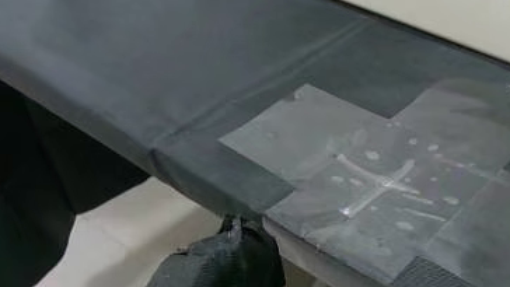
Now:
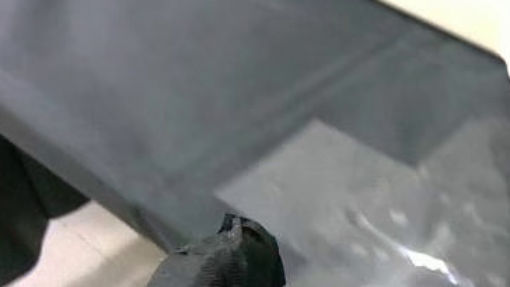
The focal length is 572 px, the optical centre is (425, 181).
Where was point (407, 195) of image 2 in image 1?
[383, 137]
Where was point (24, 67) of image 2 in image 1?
[55, 44]
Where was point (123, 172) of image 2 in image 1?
[142, 126]
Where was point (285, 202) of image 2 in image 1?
[278, 144]
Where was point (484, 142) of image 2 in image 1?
[452, 94]
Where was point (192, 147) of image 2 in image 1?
[200, 103]
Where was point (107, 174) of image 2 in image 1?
[127, 128]
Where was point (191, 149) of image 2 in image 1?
[198, 104]
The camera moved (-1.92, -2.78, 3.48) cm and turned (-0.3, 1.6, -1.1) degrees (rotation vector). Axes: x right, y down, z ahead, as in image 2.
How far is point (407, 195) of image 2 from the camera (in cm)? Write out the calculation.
Match in image 1: (383, 137)
Lens distortion: small
Without the rotation = (383, 137) rotated by (0.3, -1.6, 1.1) degrees = (368, 133)
Shift in y = 133 - 195 = -62 px
Pixels from centre = 133 - 181 = -48 px
Depth = (focal length * move down - pixels from centre * move ahead) / shift = (572 * (-2.78) - (-48) * 3.48) / (-62) = (-1590.16 - (-167.04)) / (-62) = -1423.12 / (-62) = 23.0 cm
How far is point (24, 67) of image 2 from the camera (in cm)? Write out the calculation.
Match in image 1: (55, 44)
Lens distortion: too large to triangulate
Depth by eye: about 28.2 cm
